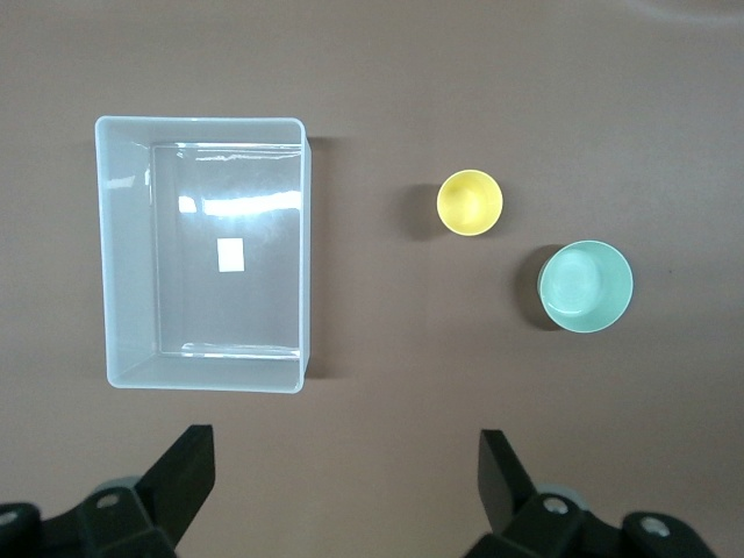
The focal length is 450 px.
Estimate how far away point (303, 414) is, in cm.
64.3
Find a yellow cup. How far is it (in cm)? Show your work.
Position in the image: (469, 200)
Edge pixels: (437, 202), (502, 202)
Size in the image = 502 - 437 = 65 px
True size ~ 8.5 cm
Distance from the camera = focal length * true size / size in the image = 450 * 8.5 / 65 = 58.8 cm
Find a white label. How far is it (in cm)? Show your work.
Position in the image: (230, 260)
Edge pixels: (230, 238), (230, 271)
Size in the image = 271 - 238 = 33 px
True size ~ 4.5 cm
Distance from the camera = focal length * true size / size in the image = 450 * 4.5 / 33 = 61.4 cm
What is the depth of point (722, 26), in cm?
58.4
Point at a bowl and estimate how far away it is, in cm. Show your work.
Position in the image: (585, 284)
Edge pixels: (544, 307), (629, 265)
Size in the image = sqrt((629 - 544)**2 + (307 - 265)**2) = 95 px
True size ~ 11.8 cm
Distance from the camera = focal length * true size / size in the image = 450 * 11.8 / 95 = 55.9 cm
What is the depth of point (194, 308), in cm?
63.1
